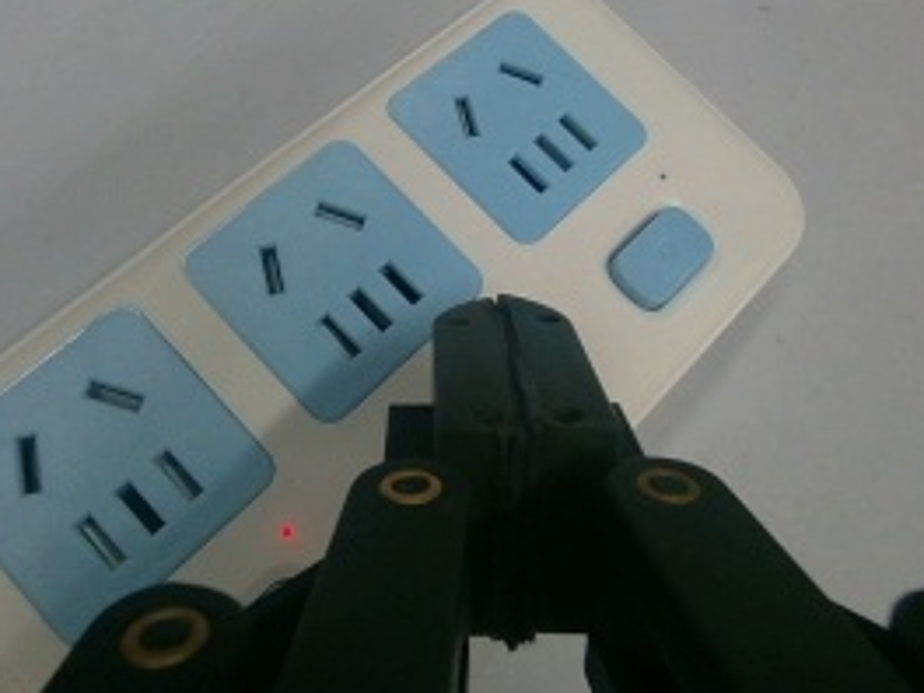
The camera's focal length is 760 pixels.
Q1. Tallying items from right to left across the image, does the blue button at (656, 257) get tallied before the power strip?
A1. yes

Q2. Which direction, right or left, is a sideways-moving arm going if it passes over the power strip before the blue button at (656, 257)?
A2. right

